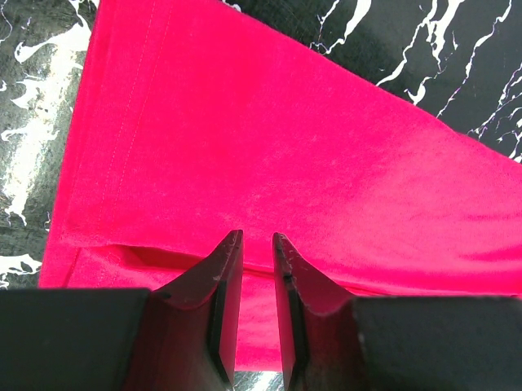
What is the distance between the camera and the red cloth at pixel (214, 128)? 6.8 in
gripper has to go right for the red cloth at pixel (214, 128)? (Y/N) N
